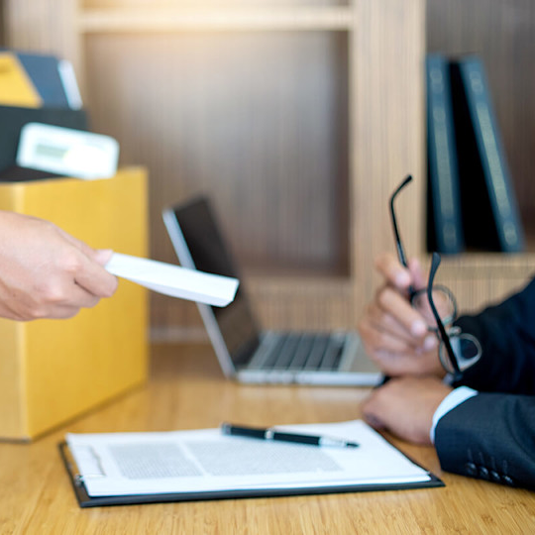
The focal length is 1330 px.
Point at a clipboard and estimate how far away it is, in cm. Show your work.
Position in the image: (224, 492)
Opposite edges: (72, 486), (441, 483)
Apparent span = sqrt((441 - 72)^2 + (486 - 483)^2) = 369 px
Actual span: about 30.9 cm
Distance = focal length * actual span / apparent span = 1330 * 30.9 / 369 = 111.4 cm
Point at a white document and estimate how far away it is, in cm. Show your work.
Position in the image: (236, 462)
Opposite edges: (78, 462), (426, 471)
Apparent span = sqrt((426 - 78)^2 + (471 - 462)^2) = 348 px
Actual span: about 30.7 cm
Distance = focal length * actual span / apparent span = 1330 * 30.7 / 348 = 117.3 cm
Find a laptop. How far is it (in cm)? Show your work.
Position in the image: (244, 325)
Opposite edges: (162, 218), (373, 384)
Apparent span = sqrt((373 - 162)^2 + (384 - 218)^2) = 268 px
Actual span: about 30.7 cm
Distance = focal length * actual span / apparent span = 1330 * 30.7 / 268 = 152.4 cm
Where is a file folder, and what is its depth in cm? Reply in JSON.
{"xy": [30, 61], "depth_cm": 156.6}
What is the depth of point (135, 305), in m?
1.451
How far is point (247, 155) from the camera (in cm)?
183.5
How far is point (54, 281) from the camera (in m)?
1.109
